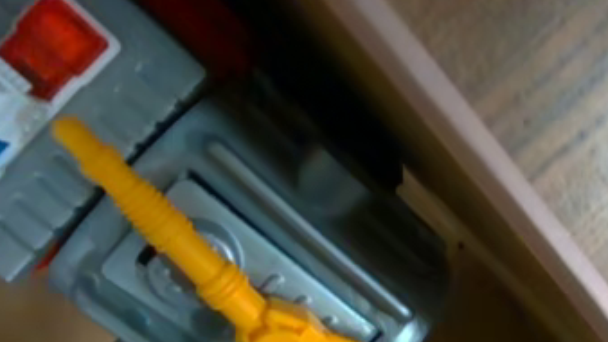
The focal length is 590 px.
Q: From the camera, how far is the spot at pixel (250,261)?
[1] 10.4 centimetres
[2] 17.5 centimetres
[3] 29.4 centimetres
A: 1
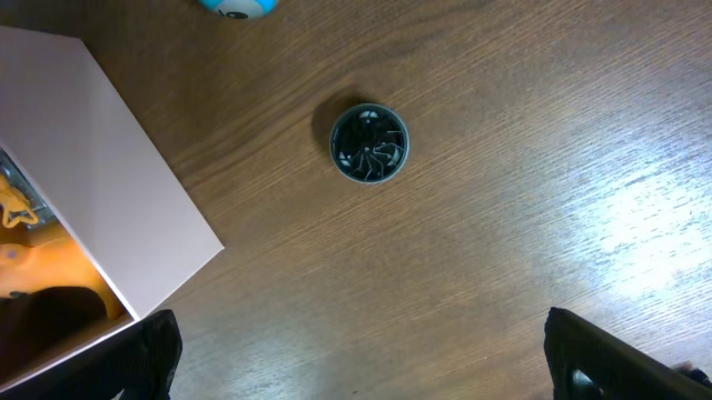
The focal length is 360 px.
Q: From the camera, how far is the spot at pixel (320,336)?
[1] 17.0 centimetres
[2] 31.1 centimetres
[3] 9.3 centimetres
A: 2
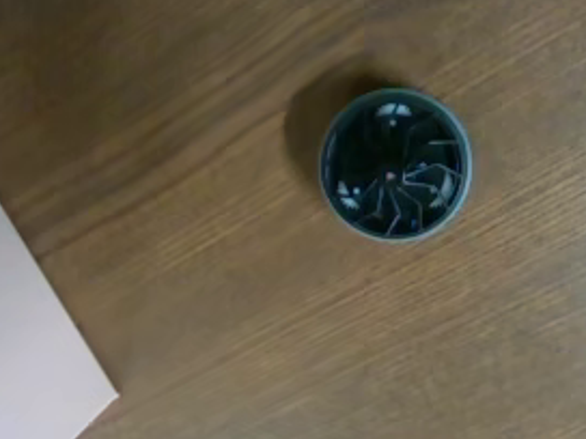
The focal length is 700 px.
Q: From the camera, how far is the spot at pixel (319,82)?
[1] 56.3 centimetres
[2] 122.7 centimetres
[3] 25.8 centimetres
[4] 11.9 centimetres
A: 3
